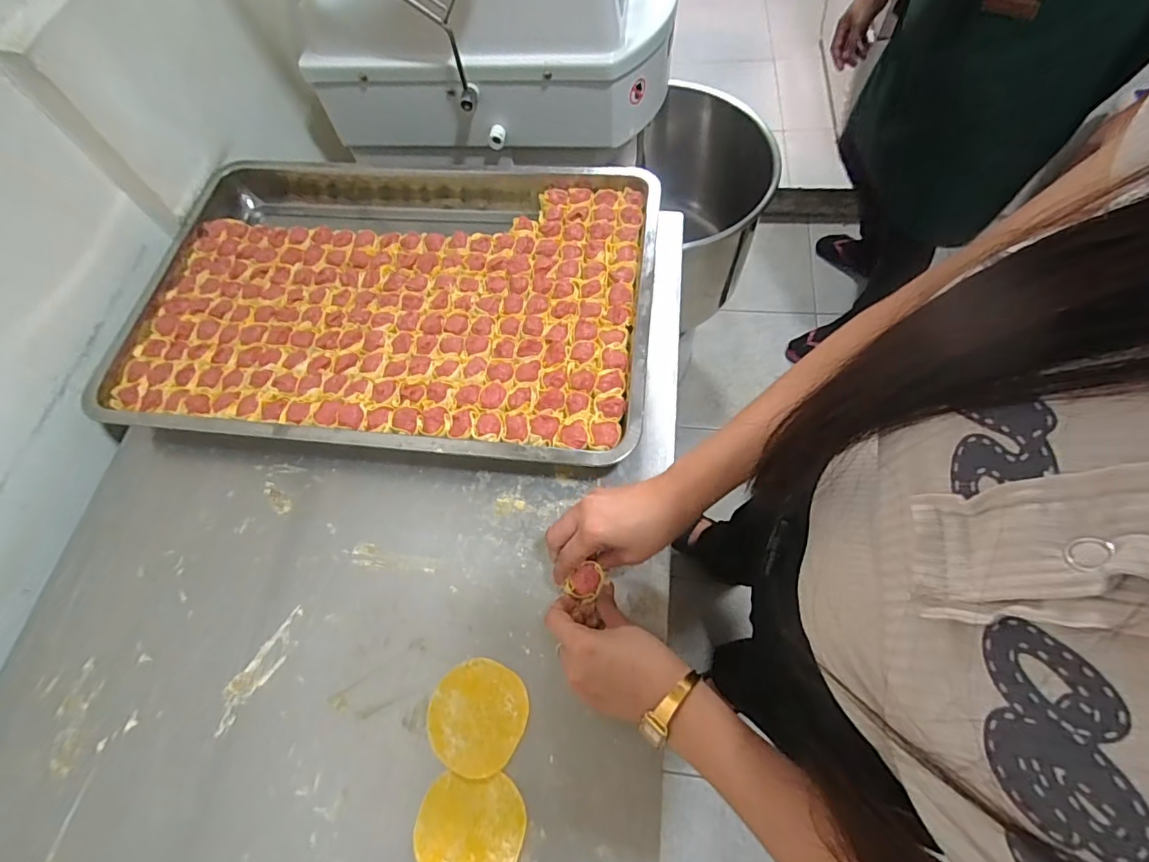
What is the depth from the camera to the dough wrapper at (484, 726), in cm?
43.5
